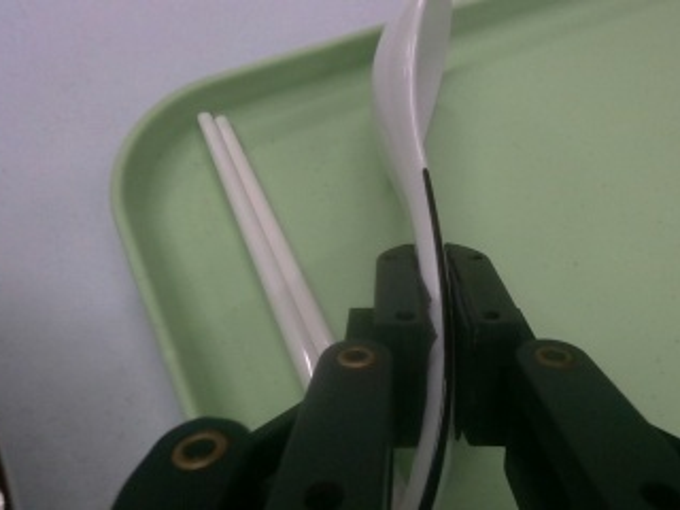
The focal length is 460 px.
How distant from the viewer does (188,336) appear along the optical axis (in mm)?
106

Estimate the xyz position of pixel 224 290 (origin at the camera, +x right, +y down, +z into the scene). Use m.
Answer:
(-0.028, 0.008, 0.115)

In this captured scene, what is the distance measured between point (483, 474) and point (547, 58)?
134 millimetres

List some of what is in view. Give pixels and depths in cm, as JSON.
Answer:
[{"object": "tray", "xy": [623, 213], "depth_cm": 12.7}, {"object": "spoon", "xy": [409, 117], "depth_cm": 9.5}]

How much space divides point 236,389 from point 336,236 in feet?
0.145

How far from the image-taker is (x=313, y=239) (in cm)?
12.1

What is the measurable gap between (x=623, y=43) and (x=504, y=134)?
0.225ft

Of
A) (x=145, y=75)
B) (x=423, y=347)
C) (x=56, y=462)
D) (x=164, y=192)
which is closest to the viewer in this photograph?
(x=423, y=347)

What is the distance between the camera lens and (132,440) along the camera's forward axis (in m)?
0.104

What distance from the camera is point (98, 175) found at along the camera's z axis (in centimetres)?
13.2

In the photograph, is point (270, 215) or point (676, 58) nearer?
point (270, 215)

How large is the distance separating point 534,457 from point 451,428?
18 mm

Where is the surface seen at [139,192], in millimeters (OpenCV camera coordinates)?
(-50, -16, 120)

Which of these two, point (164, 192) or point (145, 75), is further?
point (145, 75)

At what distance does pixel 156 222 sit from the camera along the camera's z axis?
0.395ft

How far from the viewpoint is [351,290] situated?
0.115 meters

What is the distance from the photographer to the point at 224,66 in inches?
5.92

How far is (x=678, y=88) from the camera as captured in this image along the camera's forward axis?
0.488ft
